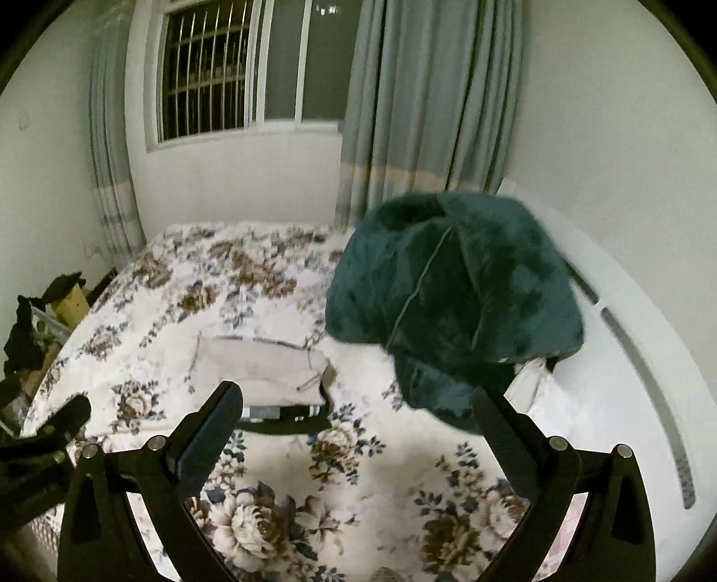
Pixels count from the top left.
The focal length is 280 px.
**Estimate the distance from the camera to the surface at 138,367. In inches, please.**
Approx. 26.0 inches.

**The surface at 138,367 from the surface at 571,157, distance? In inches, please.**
Approx. 69.5 inches.

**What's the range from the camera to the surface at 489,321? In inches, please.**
Approx. 29.0 inches.

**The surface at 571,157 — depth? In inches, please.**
Approx. 29.8 inches.

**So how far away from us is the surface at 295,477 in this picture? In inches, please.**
Approx. 21.3 inches.

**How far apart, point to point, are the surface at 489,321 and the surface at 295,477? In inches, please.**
Approx. 26.1 inches.

